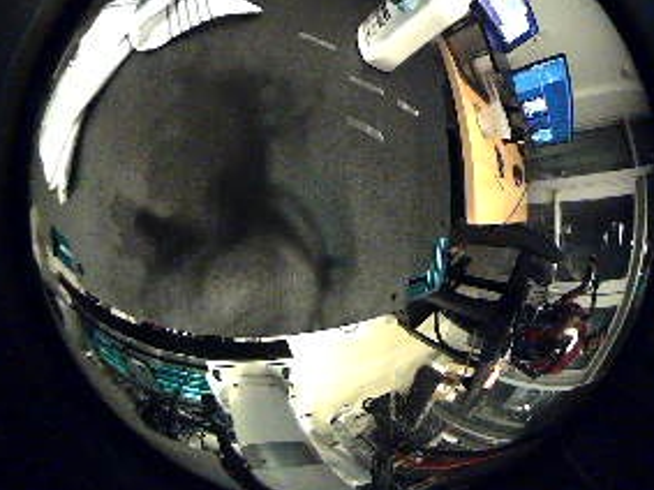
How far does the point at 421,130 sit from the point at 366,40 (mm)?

150 mm

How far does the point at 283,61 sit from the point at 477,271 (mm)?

2201 mm

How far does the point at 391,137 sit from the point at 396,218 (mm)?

100 mm

